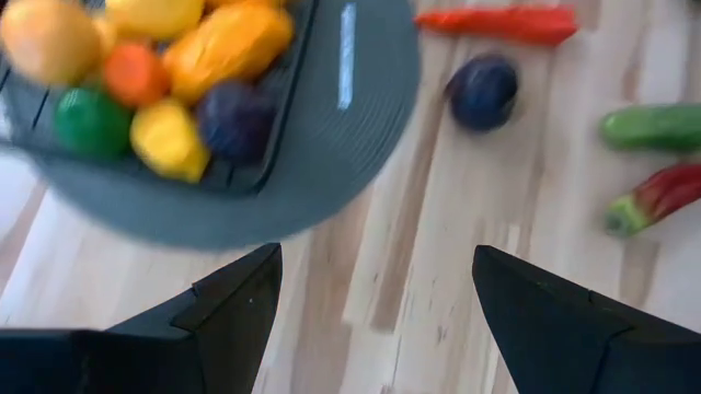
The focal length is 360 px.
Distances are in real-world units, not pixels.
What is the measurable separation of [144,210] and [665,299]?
44.9 centimetres

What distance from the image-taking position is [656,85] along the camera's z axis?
1.102ft

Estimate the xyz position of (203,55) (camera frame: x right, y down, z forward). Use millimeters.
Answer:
(-112, -108, 264)

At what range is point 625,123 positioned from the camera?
301 millimetres

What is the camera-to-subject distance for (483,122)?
28.2 centimetres

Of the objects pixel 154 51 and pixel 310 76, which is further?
pixel 310 76

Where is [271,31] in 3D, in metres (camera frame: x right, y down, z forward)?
(-0.063, -0.130, 0.271)

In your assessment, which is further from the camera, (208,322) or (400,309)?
(400,309)

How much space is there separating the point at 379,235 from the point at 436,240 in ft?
0.16

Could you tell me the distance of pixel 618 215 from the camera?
28.2cm

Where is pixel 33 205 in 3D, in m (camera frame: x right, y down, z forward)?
(-0.263, 0.004, 0.289)

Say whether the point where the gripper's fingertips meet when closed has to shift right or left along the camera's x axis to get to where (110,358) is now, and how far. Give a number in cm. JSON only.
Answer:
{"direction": "left", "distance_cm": 3.8}

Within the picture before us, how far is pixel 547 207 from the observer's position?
0.31 meters

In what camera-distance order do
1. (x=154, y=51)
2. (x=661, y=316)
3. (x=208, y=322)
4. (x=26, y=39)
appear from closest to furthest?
(x=208, y=322) < (x=26, y=39) < (x=154, y=51) < (x=661, y=316)

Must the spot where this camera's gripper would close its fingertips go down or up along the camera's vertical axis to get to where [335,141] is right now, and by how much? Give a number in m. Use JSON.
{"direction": "up", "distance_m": 0.070}

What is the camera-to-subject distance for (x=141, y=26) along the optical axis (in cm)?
26.0

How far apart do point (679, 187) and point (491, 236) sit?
15.7 cm

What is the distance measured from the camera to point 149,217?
0.29 m

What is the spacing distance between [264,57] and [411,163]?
149 millimetres

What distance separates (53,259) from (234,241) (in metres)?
0.15

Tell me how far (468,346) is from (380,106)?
21.7 cm

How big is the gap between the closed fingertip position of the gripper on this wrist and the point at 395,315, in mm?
197

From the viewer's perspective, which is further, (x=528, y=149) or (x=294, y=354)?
(x=528, y=149)

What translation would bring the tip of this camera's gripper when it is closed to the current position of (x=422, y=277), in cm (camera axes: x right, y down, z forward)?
(4.8, 4.6, 18.7)

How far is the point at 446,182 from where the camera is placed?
0.31m

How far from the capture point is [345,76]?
1.051 ft

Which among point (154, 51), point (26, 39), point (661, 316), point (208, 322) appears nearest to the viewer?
point (208, 322)
